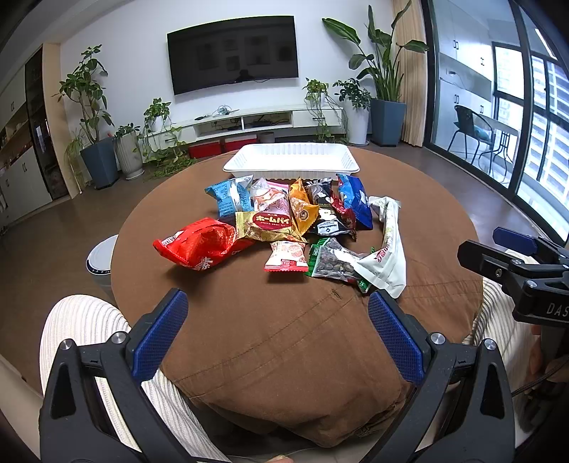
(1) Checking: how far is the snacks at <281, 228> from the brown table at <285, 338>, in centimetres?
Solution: 13.3 centimetres.
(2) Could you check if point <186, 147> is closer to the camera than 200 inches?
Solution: Yep.
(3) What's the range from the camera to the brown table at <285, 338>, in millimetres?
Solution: 173 millimetres.
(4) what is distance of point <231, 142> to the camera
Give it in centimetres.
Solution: 211.5 centimetres.
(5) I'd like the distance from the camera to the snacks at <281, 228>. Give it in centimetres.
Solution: 26.5 centimetres.
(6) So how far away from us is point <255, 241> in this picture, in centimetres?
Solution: 26.9 centimetres.
